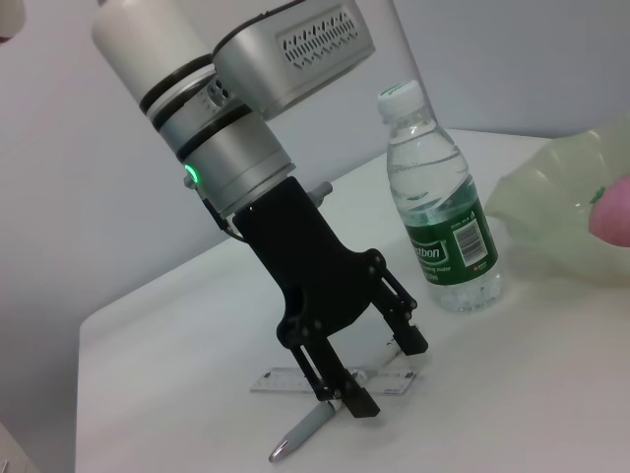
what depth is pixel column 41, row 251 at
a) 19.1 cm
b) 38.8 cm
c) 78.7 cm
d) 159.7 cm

c

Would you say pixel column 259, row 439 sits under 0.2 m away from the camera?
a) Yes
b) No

b

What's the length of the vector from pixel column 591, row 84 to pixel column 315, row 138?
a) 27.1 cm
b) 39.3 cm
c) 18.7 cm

b

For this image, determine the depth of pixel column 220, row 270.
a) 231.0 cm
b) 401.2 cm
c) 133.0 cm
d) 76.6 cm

d

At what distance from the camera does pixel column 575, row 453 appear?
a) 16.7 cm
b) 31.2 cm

b

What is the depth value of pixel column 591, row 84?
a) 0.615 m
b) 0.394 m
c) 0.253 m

a

